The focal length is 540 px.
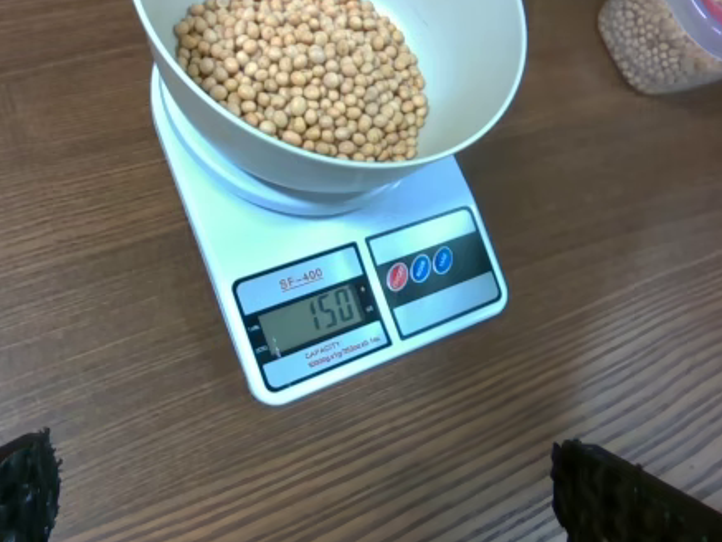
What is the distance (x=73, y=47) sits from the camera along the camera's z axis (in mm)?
277

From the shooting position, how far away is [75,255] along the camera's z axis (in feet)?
0.814

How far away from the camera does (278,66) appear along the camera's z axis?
24.5 centimetres

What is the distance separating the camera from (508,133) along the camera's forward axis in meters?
0.358

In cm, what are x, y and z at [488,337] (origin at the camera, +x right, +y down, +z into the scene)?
(7.1, 3.8, 31.0)

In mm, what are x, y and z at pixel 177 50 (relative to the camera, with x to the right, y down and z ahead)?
(-85, -102, 242)

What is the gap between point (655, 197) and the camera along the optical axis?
1.263 feet

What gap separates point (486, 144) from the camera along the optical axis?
349 millimetres

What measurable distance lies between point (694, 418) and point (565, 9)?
0.978ft

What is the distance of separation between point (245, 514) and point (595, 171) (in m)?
0.306

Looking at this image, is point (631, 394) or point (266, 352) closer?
point (266, 352)

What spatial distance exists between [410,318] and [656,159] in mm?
241

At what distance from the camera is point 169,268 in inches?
10.29

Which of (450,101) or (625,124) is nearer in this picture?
(450,101)

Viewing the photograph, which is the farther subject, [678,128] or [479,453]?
[678,128]

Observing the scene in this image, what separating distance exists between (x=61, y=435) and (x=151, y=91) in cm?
18.1

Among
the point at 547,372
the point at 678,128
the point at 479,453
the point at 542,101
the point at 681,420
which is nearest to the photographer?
the point at 479,453

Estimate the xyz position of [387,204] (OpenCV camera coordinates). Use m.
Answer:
(0.013, -0.035, 0.286)

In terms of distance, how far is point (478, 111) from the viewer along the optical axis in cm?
23.7

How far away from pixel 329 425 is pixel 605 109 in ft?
0.975

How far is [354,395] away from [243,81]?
0.161 m

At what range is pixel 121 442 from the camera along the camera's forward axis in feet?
0.763

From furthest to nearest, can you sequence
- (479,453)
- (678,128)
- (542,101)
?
(678,128)
(542,101)
(479,453)
